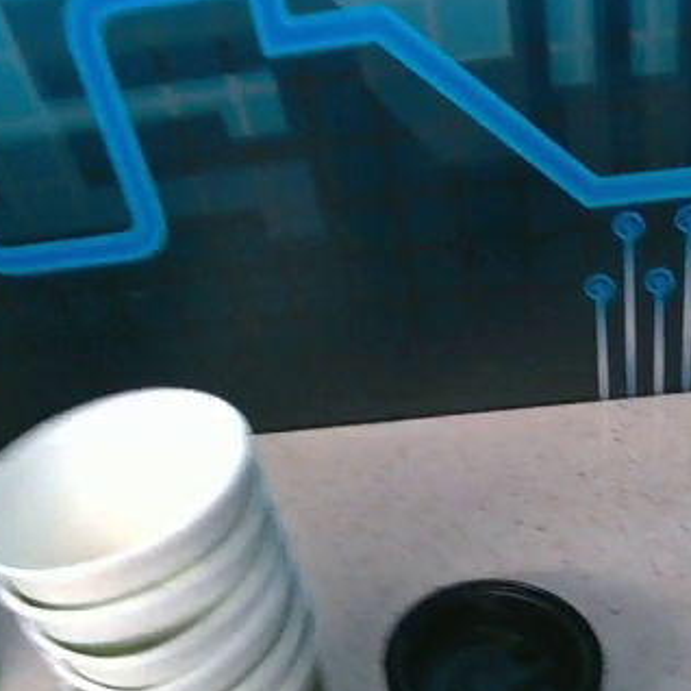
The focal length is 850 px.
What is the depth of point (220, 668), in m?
0.27
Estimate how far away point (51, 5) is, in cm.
44.1
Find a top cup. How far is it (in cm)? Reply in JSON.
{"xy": [122, 485], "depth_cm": 30.3}
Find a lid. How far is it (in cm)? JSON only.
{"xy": [494, 668], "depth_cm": 36.5}
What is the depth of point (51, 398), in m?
0.59
